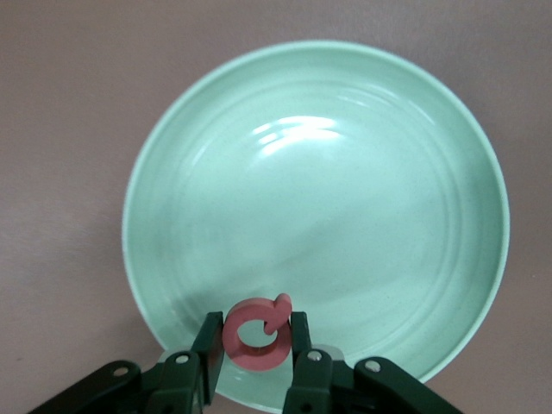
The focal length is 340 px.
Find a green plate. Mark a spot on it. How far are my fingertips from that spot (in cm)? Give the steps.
Where the fingertips would meet: pixel (255, 329), depth: about 16.4 cm
Green plate: pixel (319, 172), depth: about 18.6 cm
Forward = object depth - fingertip depth = 18.6 - 16.4 = 2.2 cm
Right of the fingertips: about 3.4 cm
Down from the fingertips: about -8.0 cm
Total distance = sqrt(forward^2 + right^2 + down^2) = sqrt(2.2^2 + 3.4^2 + (-8.0)^2) = 9.0 cm
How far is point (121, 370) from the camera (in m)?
0.107
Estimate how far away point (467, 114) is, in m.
0.158
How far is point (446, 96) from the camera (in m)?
0.157
